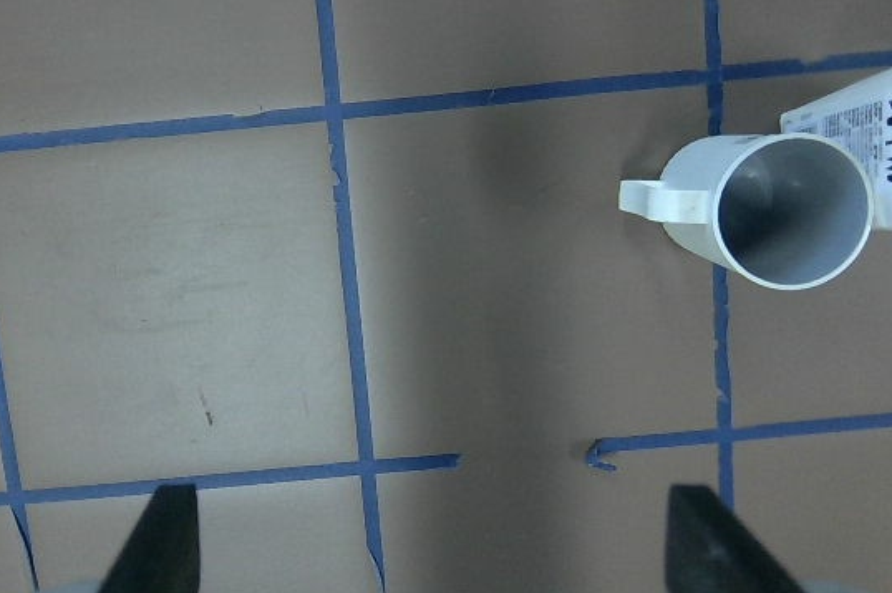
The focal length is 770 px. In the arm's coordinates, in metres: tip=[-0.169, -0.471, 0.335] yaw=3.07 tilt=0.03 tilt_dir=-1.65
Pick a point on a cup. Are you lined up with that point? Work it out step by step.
Cup: at (778, 207)
Going straight down, the gripper lands at: (390, 271)
Error right in the picture ≈ 0.241 m
Error up in the picture ≈ 0.038 m
Picture right, in the arm's axes = (cos(yaw), sin(yaw)) = (cos(3.07), sin(3.07)) = (-0.997, 0.072)
Picture up, in the arm's axes = (-sin(yaw), cos(yaw)) = (-0.072, -0.997)
Move = error right · picture right + error up · picture up = 0.241 · (-0.997, 0.072) + 0.038 · (-0.072, -0.997) = (-0.243, -0.021) m
Goal = tip + move = (-0.169, -0.471) + (-0.243, -0.021) = (-0.412, -0.492) m
Distance to move = √((-0.243)² + (-0.021)²) = 0.244 m
Lined up (within 0.02 m)? 0.244 ≥ 0.02, so no
